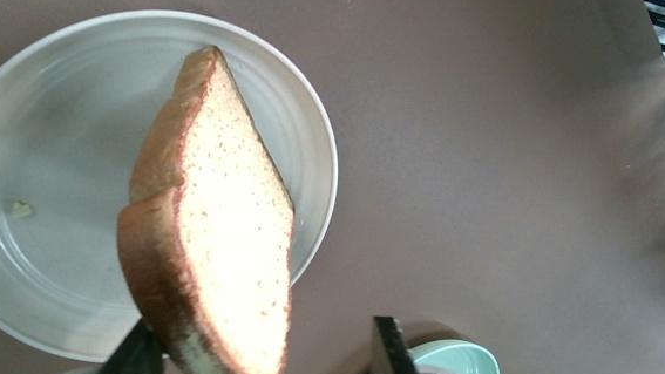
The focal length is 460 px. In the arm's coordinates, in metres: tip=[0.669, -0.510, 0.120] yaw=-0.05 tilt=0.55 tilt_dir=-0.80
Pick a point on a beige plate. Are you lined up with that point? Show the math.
Beige plate: at (12, 145)
Where the gripper would land: (264, 326)
Error right in the picture ≈ -0.081 m
Error up in the picture ≈ 0.044 m
Picture right, in the arm's axes = (cos(yaw), sin(yaw)) = (cos(-0.05), sin(-0.05)) = (0.999, -0.050)
Picture up, in the arm's axes = (-sin(yaw), cos(yaw)) = (0.050, 0.999)
Move = error right × picture right + error up × picture up = -0.081 × (0.999, -0.050) + 0.044 × (0.050, 0.999) = (-0.079, 0.048) m
New position = tip + move = (0.669, -0.510) + (-0.079, 0.048) = (0.590, -0.462) m
Distance to move = √((-0.079)² + 0.048²) = 0.092 m
Lined up (within 0.02 m)? 0.092 ≥ 0.02, so no
